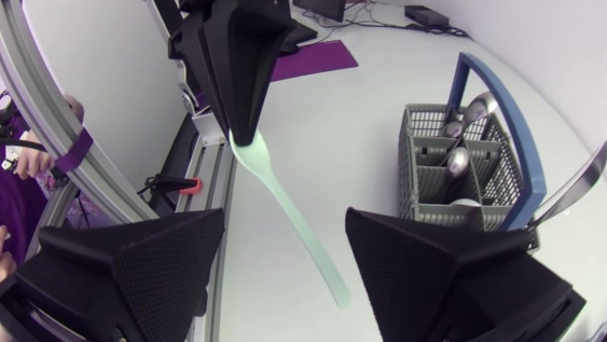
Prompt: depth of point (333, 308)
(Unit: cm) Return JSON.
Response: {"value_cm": 27.0}

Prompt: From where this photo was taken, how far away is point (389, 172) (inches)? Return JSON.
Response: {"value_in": 15.5}

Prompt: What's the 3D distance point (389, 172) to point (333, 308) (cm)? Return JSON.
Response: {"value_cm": 23.3}

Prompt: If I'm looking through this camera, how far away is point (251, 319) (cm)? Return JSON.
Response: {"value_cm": 27.1}

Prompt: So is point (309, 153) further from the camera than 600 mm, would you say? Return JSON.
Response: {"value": false}

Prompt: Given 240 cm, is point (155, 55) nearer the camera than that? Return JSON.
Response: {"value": true}

